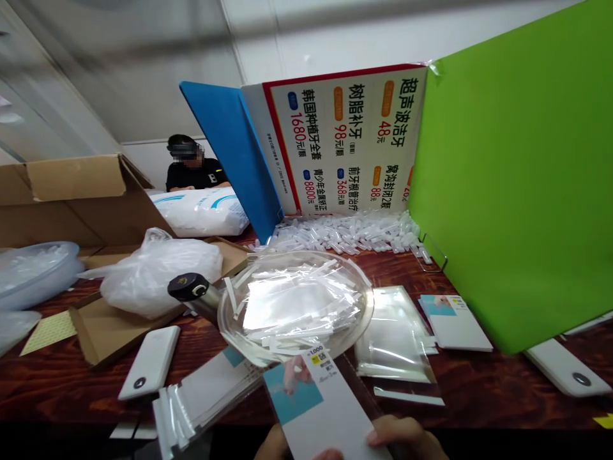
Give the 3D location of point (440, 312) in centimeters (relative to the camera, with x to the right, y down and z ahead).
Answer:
(29.2, 23.7, 43.1)

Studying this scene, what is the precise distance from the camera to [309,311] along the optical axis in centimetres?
42.1

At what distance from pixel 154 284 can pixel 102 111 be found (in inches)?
74.57

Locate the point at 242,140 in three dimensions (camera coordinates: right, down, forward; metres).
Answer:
(-0.182, -0.338, 0.574)

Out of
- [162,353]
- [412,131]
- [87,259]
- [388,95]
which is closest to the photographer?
[162,353]

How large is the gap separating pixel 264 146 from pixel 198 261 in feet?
1.713

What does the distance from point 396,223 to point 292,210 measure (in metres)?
0.440

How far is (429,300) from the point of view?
0.461m

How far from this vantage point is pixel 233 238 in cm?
84.9

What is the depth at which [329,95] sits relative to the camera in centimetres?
52.6

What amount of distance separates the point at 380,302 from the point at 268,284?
11.49 inches

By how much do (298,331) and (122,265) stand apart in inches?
20.85

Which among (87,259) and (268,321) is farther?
(87,259)

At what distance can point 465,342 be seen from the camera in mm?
379

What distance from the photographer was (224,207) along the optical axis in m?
0.775

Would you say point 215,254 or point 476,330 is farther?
point 215,254

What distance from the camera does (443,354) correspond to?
1.292ft

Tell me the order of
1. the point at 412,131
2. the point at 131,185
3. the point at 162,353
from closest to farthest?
the point at 162,353 < the point at 412,131 < the point at 131,185

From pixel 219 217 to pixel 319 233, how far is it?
1.246 feet

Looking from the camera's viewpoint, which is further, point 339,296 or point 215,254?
point 215,254

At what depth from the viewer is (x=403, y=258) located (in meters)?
0.632

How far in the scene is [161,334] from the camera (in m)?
0.476

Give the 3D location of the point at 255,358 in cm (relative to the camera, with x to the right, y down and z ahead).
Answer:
(-7.7, 25.9, 31.0)
